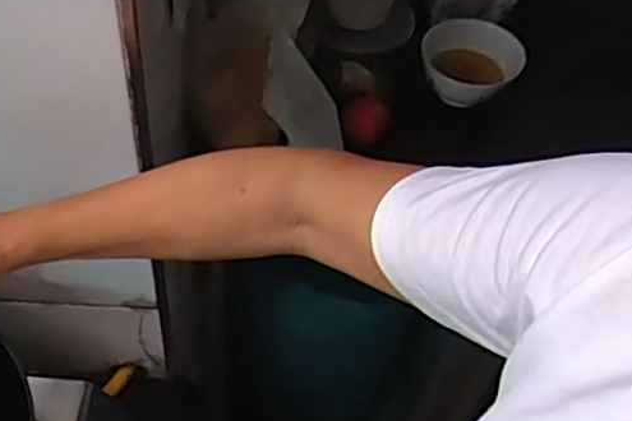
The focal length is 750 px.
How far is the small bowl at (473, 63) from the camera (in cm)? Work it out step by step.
Endpoints: (420, 58), (526, 58)
True span ≈ 13.5 cm
Span in the image = 526 − 420 = 106 px
Distance = focal length × true span ÷ span in the image = 750 × 13.5 ÷ 106 = 95.5 cm
